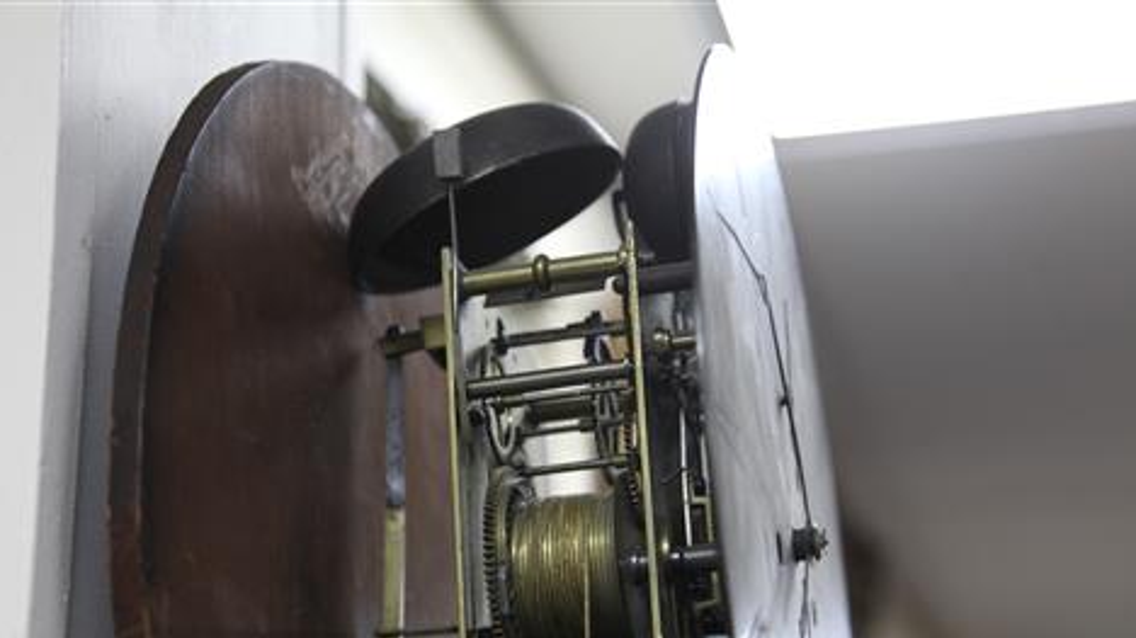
Input: Distance from the toothed wheel at (501,544) to the minute hand at (780,360)?
A: 0.060 metres B: 0.099 metres C: 0.161 metres D: 0.264 metres
Output: C: 0.161 metres
